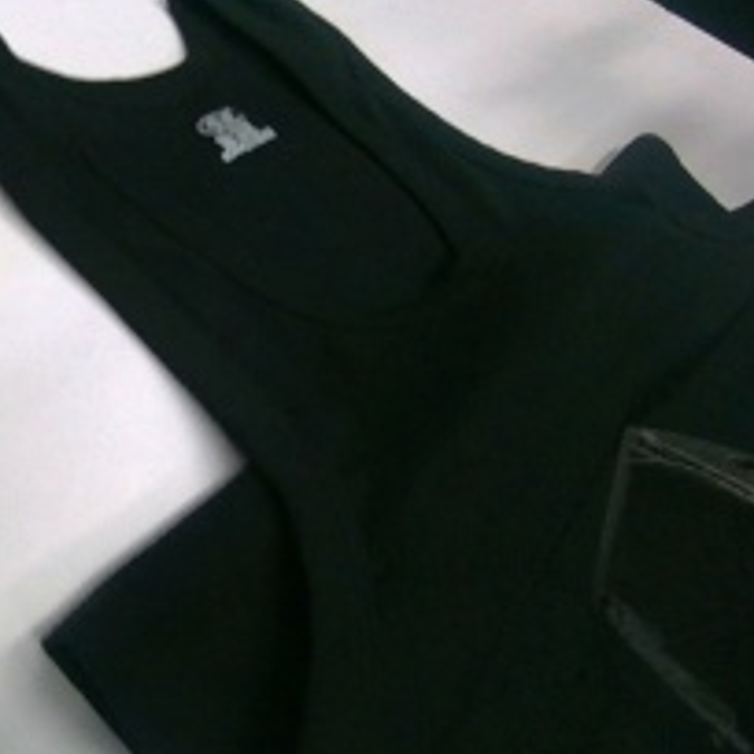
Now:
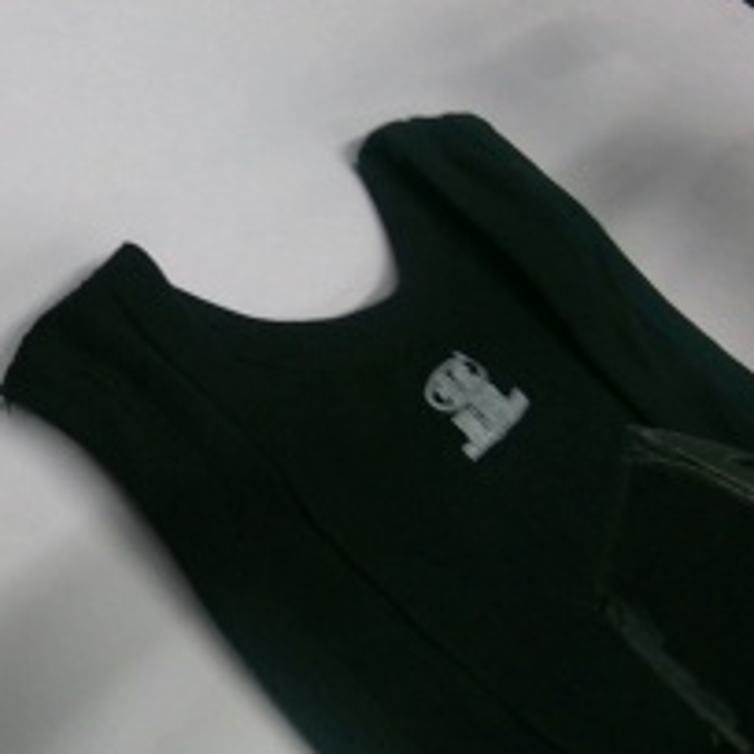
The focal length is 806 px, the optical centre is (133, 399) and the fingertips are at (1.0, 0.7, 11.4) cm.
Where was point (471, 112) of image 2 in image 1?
out of view
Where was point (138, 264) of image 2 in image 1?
out of view
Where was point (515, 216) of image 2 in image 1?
[283, 34]
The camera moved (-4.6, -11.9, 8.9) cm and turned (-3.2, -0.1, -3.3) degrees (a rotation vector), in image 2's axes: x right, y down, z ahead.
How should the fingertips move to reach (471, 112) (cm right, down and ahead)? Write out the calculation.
Match in image 1: out of view, so can't triangulate
Depth ≈ 28.0 cm
Right of the camera = (x - centre x) · depth / focal length = (471 - 133) · 28.0 / 806 = 11.7 cm
Down from the camera = (y - centre y) · depth / focal length = (112 - 399) · 28.0 / 806 = -10.0 cm
Offset = (right, down, depth) - fingertips = (11.7, -10.0, 28.0) - (1.0, 0.7, 11.4) = (10.7, -10.7, 16.6) cm
Would closing now pinch that exact spot? no
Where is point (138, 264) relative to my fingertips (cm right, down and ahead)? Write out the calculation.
Match in image 1: out of view, so can't triangulate
Depth ≈ 19.9 cm
Right of the camera = (x - centre x) · depth / focal length = (138 - 133) · 19.9 / 806 = 0.1 cm
Down from the camera = (y - centre y) · depth / focal length = (264 - 399) · 19.9 / 806 = -3.3 cm
Offset = (right, down, depth) - fingertips = (0.1, -3.3, 19.9) - (1.0, 0.7, 11.4) = (-0.9, -4.0, 8.5) cm
Would closing now pinch that exact spot? no
